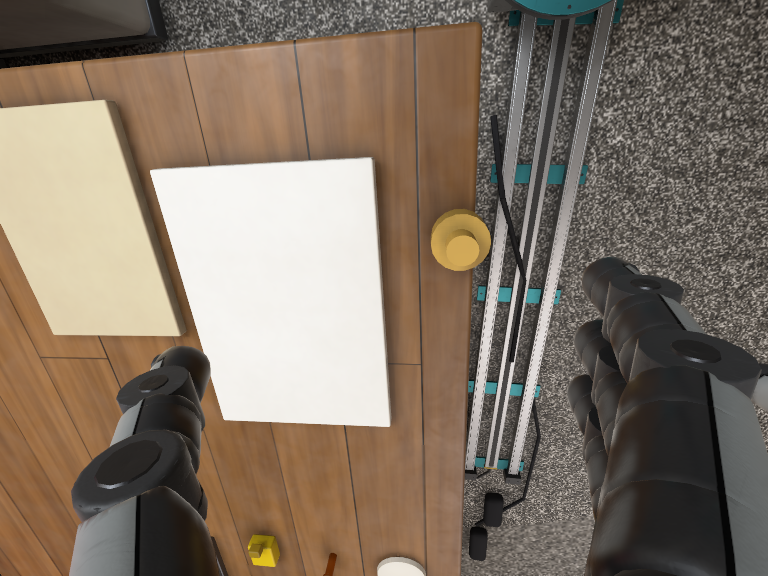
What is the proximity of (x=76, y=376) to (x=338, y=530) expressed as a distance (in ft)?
1.826

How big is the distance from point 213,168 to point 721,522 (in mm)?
499

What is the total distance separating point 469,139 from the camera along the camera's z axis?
0.415 meters

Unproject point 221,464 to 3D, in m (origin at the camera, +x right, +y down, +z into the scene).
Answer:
(-0.303, 0.329, 0.684)

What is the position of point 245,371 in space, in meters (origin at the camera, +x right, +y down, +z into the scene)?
(-0.212, 0.128, 0.562)

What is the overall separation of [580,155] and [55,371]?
54.93 inches

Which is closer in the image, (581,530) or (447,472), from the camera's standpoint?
(447,472)

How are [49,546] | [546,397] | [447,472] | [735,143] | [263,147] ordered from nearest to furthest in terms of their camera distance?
[263,147]
[447,472]
[49,546]
[735,143]
[546,397]

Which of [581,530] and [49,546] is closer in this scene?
[49,546]

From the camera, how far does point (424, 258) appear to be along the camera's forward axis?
0.477 meters

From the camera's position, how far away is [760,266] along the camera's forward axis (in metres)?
1.242

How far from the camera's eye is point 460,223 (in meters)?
0.423

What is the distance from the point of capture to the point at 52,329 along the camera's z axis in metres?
0.576

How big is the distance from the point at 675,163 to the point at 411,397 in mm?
1186

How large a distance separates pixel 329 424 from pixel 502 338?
3.353 ft

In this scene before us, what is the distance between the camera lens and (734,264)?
1249mm

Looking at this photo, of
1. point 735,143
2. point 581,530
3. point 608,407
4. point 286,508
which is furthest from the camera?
point 581,530

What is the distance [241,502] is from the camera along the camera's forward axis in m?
0.722

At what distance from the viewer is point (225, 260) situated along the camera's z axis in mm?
490

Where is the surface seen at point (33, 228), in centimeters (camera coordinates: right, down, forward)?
(-48.4, -8.2, 50.6)

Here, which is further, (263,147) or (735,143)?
(735,143)

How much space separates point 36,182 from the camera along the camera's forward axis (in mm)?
478

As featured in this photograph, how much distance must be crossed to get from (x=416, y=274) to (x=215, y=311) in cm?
29.1
